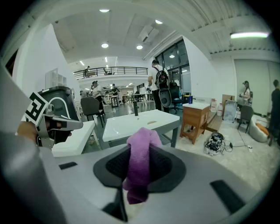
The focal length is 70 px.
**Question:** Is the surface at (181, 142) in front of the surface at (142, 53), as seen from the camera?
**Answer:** Yep.

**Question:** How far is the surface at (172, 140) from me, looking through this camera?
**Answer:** Around 0.69 metres.

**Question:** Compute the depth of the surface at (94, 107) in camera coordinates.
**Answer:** Around 1.25 metres.

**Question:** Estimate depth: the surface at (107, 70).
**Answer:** Around 4.78 metres.

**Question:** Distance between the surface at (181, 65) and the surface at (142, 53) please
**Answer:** Around 3.75 metres.

